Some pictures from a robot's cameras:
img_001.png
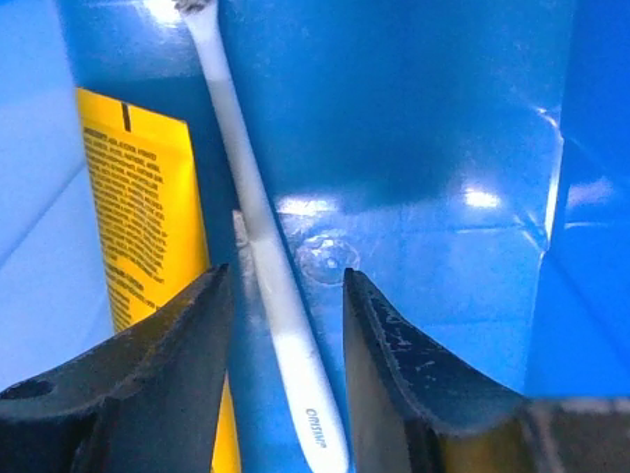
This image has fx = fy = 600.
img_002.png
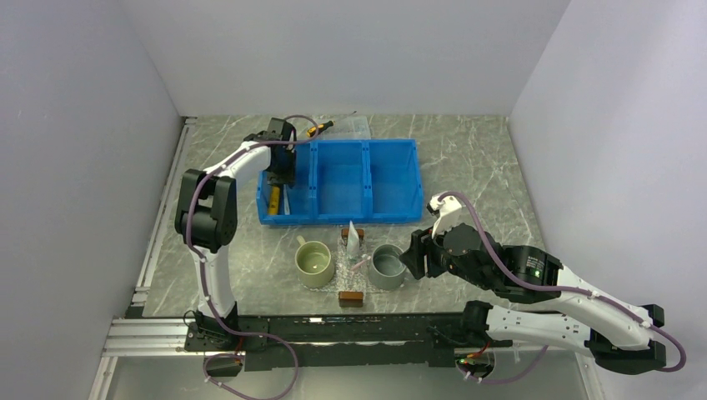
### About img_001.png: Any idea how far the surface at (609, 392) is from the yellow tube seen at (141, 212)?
128 millimeters

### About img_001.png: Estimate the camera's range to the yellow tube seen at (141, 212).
155 millimeters

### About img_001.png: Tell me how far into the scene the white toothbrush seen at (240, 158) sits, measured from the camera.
159 millimeters

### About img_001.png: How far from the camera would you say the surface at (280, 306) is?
178 millimeters

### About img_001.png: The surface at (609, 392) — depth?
153 millimeters

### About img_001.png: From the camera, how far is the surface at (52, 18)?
142 millimeters

